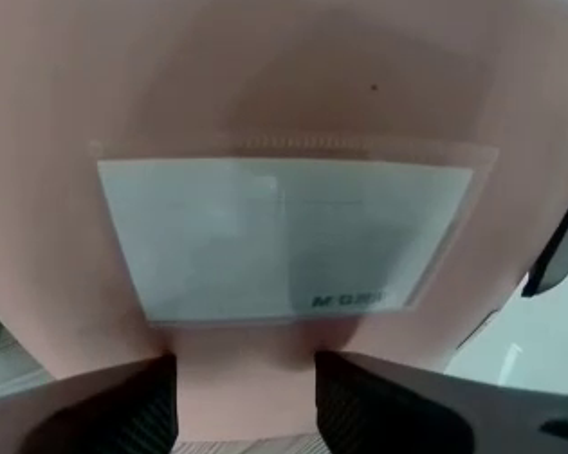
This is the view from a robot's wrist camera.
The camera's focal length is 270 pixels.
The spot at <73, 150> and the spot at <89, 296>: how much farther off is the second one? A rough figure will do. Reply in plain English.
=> The difference in camera distance, the spot at <89, 296> minus the spot at <73, 150>, is 25 millimeters.
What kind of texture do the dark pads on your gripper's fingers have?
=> The dark pads have a ridged texture.
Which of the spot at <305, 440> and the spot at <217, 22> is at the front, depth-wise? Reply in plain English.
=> For the spot at <305, 440> versus the spot at <217, 22>, closer to the camera is the spot at <217, 22>.
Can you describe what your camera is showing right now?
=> I see a pinkish surface with a pale label in a clear pocket, with the dark tips of my gripper at the bottom of the view.
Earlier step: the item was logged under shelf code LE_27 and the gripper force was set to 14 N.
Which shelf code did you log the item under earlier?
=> The item was logged under shelf code LE_27.
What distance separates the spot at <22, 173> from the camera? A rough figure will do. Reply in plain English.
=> The spot at <22, 173> appears at a camera distance of 37 millimeters.
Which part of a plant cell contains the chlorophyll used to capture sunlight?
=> Chlorophyll is found in the chloroplasts.
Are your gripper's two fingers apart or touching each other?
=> Apart
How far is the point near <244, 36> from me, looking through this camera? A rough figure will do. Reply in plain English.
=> The depth of the point near <244, 36> is 30 millimeters.
